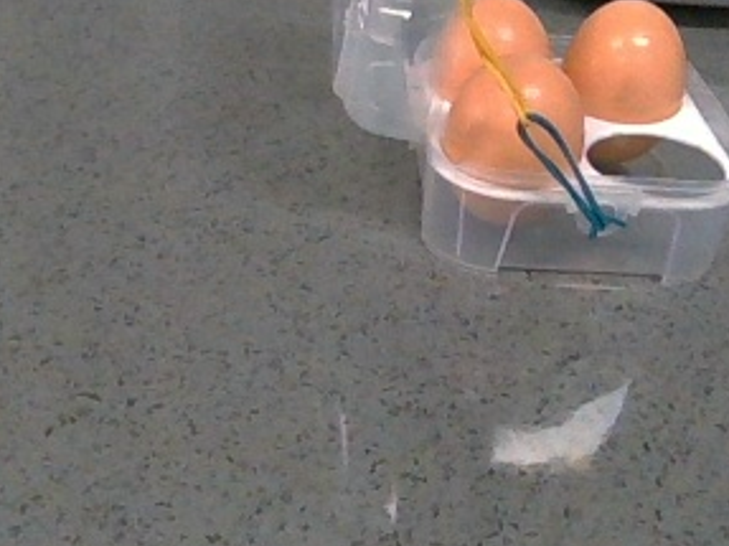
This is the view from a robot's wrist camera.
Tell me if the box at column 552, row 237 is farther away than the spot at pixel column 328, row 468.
Yes.
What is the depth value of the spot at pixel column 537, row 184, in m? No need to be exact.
About 0.30m.
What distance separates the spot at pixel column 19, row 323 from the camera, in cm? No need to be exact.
About 28cm from the camera.
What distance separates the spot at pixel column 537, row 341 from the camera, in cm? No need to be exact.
Roughly 30cm.
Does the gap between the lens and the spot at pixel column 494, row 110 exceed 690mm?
No.
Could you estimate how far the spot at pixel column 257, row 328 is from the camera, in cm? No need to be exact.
The depth is 29cm.
